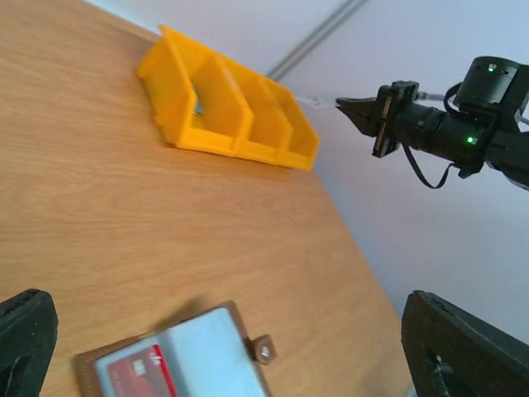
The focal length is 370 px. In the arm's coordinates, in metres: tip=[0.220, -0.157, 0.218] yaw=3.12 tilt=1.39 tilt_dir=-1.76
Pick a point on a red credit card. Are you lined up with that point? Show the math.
Red credit card: at (144, 387)
Where the gripper would land if it went straight down: below the image
Error right in the image: about 0.099 m
Error up in the image: about 0.061 m
Image right, in the arm's axes = (cos(yaw), sin(yaw)) = (cos(3.12), sin(3.12)) = (-1.000, 0.022)
Image up, in the arm's axes = (-sin(yaw), cos(yaw)) = (-0.022, -1.000)
Move = error right * image right + error up * image up = 0.099 * (-1.000, 0.022) + 0.061 * (-0.022, -1.000) = (-0.100, -0.059) m
Target = tip + move = (0.220, -0.157) + (-0.100, -0.059) = (0.120, -0.216) m
Distance to move = sqrt((-0.100)^2 + (-0.059)^2) = 0.116 m
Lined up (within 0.02 m)? 0.116 >= 0.02, so no
